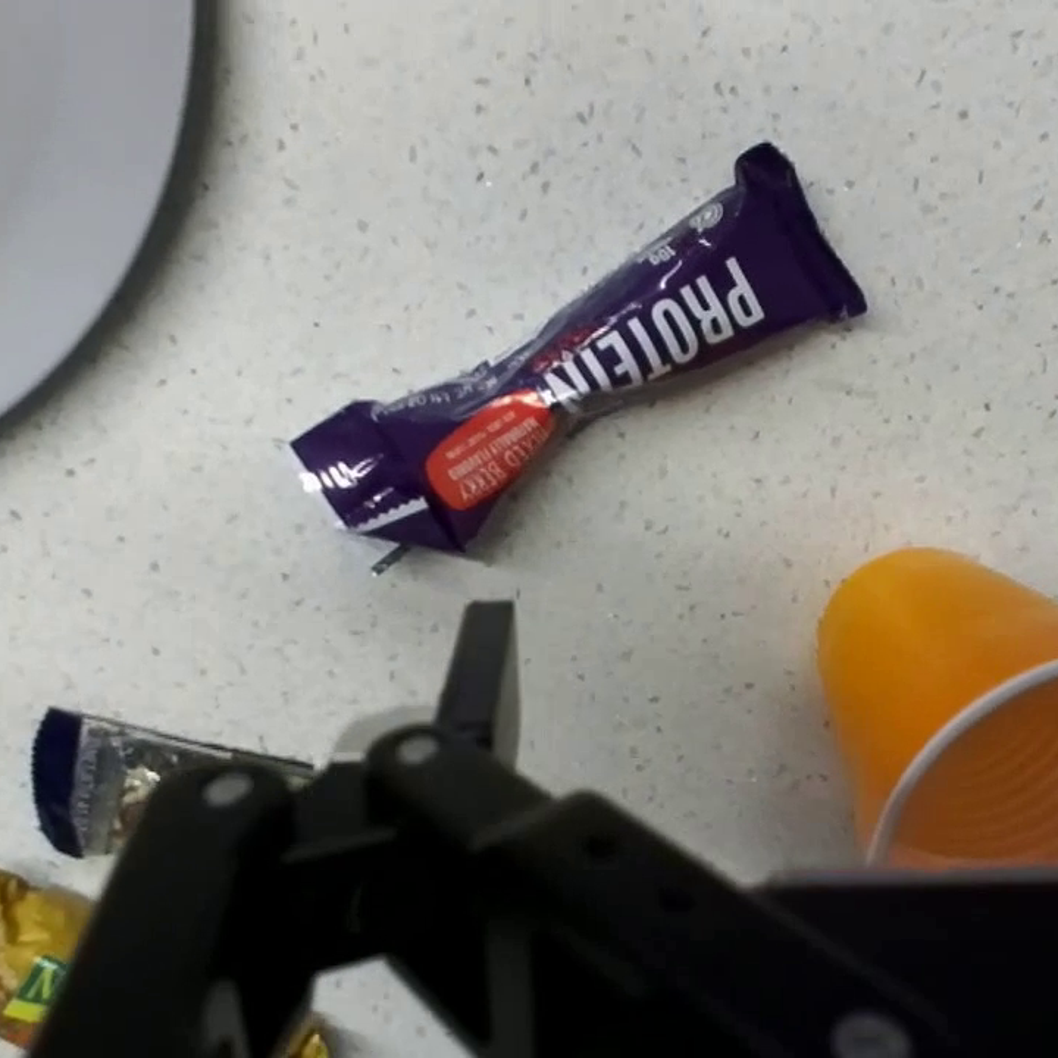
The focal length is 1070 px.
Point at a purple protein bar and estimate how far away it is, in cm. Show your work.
Pixel: (415, 460)
Endpoints: (335, 510), (816, 225)
Size in pixels = sqrt((816 - 335)^2 + (510 - 225)^2) = 559 px
Actual size ≈ 14.2 cm
Depth = focal length * actual size / size in pixels = 1070 * 14.2 / 559 = 27.2 cm
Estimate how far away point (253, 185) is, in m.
0.274
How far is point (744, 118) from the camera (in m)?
0.274
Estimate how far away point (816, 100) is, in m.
0.274
